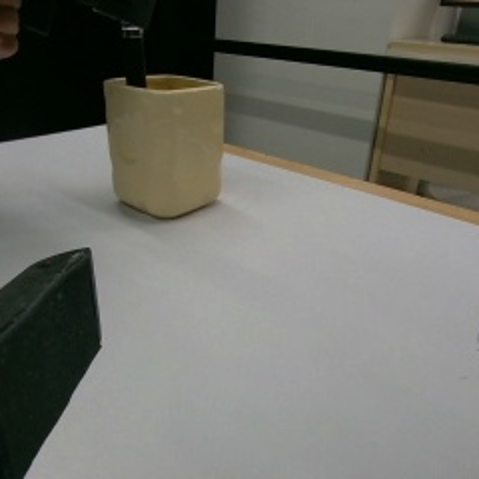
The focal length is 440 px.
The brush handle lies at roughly fourteen inches from the camera.
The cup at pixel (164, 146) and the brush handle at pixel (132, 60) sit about three inches from each other.
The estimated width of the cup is four inches.
